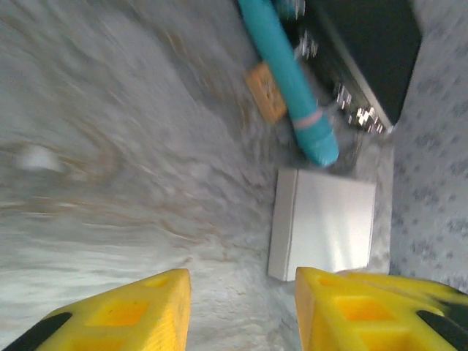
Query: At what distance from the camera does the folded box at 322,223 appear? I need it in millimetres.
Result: About 365 mm.
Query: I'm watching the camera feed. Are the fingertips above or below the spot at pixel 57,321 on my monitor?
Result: The fingertips appear above the spot at pixel 57,321 in the photo.
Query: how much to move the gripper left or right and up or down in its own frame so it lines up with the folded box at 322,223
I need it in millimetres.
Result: You'd move 104 mm right and 140 mm down.
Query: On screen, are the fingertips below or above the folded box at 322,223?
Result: The fingertips appear below the folded box at 322,223 in the image.
